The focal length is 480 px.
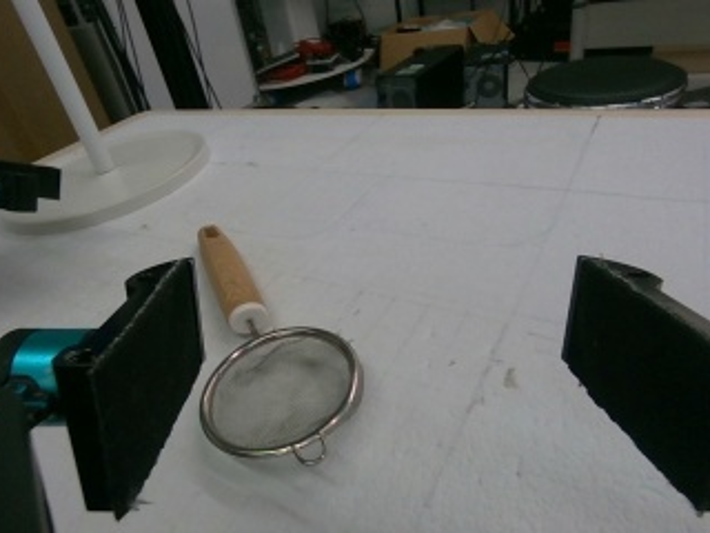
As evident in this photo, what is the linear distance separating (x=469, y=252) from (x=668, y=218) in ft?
0.359

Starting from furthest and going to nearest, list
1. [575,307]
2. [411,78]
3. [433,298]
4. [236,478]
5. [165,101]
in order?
[411,78] > [165,101] > [433,298] > [236,478] > [575,307]

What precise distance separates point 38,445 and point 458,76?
75.67 inches

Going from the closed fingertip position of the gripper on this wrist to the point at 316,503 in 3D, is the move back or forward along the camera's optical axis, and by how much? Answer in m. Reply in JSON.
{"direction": "forward", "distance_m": 0.058}

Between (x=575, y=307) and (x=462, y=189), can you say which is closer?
(x=575, y=307)

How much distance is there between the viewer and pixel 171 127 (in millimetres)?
619

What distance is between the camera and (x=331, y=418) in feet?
0.613

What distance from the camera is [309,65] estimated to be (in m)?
3.028

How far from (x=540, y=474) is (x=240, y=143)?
0.439 m

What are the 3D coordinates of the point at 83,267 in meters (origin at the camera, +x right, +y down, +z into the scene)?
(-0.200, 0.001, 0.345)

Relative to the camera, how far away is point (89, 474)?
2.55 inches

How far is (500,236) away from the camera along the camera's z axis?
0.935 feet

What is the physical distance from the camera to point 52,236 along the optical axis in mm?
399

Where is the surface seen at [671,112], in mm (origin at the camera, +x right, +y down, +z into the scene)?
(243, -119, 380)

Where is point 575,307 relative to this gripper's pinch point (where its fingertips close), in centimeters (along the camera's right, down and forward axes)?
(4.2, 0.2, -1.2)

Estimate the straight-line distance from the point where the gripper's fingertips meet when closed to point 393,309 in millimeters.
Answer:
137

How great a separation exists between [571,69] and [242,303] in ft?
3.968

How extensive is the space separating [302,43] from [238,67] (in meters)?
0.606

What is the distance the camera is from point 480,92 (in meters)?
1.774

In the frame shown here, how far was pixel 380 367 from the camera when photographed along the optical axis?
0.711 ft

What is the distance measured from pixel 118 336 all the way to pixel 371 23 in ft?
12.540

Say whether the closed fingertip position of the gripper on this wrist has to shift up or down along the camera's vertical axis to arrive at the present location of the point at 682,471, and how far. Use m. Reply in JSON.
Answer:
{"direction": "down", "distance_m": 0.024}

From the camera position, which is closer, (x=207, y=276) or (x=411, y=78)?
(x=207, y=276)

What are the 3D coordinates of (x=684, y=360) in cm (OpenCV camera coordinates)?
(4.8, 1.4, 7.2)

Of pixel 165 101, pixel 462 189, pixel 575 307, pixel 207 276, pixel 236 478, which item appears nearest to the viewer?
pixel 575 307

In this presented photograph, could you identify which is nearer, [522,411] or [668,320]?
[668,320]

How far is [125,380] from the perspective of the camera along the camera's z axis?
0.069 metres
